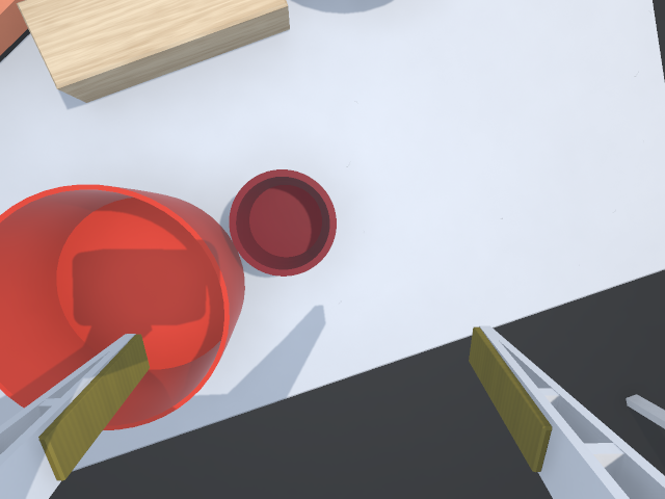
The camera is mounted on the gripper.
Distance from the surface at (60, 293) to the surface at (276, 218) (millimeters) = 148
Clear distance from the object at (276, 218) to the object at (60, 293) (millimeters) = 6
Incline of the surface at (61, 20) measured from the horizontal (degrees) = 0
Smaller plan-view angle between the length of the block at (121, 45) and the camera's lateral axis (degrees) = 21
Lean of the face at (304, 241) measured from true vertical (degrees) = 89
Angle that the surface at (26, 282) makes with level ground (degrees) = 88
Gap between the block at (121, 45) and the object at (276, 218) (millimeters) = 80
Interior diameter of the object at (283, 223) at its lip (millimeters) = 53
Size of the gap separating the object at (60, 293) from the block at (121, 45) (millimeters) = 57
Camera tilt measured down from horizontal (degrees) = 81
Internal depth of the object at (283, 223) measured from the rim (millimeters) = 29
